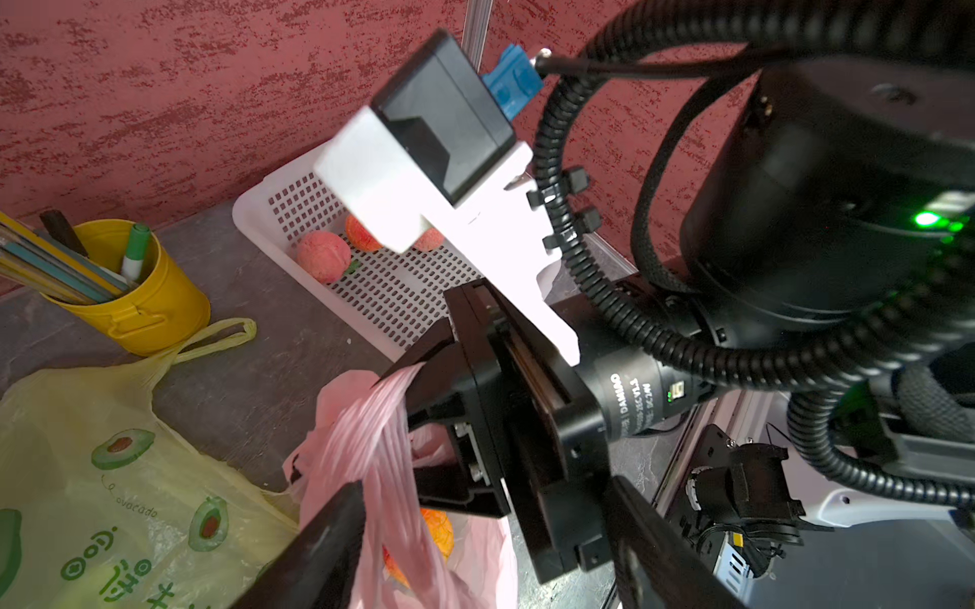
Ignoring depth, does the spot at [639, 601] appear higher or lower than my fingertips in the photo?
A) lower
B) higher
A)
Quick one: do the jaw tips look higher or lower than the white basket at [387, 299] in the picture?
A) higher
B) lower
B)
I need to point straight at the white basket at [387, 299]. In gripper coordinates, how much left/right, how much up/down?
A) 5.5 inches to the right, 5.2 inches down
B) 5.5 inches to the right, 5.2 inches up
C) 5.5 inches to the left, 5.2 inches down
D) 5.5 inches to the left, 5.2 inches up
C)
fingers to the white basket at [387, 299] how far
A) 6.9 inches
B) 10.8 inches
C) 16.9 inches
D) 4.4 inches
C)
